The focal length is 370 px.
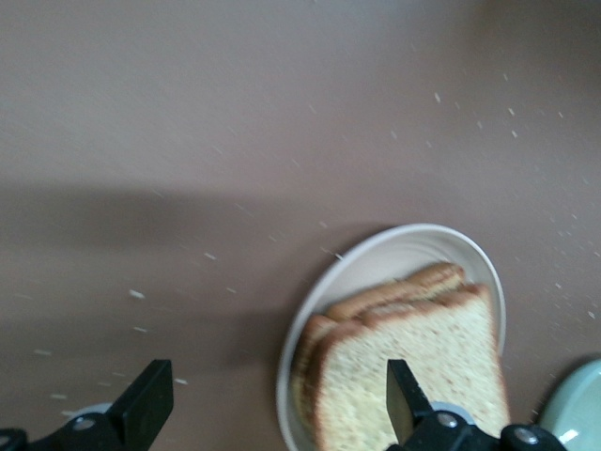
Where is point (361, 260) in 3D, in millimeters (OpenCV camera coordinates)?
(39, 21, 247)

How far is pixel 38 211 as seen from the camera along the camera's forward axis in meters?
0.177

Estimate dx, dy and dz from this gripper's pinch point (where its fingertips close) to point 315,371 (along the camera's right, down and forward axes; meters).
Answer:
(0.018, 0.023, 0.053)

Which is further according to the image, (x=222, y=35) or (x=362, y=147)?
(x=362, y=147)

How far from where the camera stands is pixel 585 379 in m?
0.396

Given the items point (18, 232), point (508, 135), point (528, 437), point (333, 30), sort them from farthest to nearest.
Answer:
point (508, 135) > point (333, 30) > point (18, 232) > point (528, 437)

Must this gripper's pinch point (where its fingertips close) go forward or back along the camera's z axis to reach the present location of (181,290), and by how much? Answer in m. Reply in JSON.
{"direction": "forward", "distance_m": 0.049}

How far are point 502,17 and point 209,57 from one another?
234mm

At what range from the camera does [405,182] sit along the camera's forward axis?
0.268m

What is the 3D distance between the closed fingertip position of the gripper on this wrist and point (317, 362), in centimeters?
5.8

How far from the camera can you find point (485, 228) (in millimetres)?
312

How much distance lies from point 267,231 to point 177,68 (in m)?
0.104

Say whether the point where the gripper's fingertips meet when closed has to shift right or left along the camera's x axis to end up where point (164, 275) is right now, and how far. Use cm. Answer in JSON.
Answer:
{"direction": "left", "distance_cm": 6.9}

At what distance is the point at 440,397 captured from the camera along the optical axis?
0.801ft

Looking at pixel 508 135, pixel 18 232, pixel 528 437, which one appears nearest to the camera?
pixel 528 437

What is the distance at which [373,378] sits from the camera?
229 millimetres

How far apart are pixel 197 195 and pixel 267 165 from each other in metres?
0.045

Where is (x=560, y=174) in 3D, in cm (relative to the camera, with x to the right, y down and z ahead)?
(24.5, -5.3, 34.4)

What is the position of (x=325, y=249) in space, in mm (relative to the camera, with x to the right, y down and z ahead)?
(15, 13, 249)

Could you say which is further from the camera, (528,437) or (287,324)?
(287,324)

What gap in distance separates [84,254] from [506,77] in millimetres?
329

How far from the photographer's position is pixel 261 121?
0.216 m

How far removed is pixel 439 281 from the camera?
26.8 centimetres

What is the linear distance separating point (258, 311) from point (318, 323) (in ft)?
0.130

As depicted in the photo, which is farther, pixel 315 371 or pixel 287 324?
pixel 287 324

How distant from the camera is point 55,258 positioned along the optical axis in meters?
0.184

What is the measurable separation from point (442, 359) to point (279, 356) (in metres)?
0.112
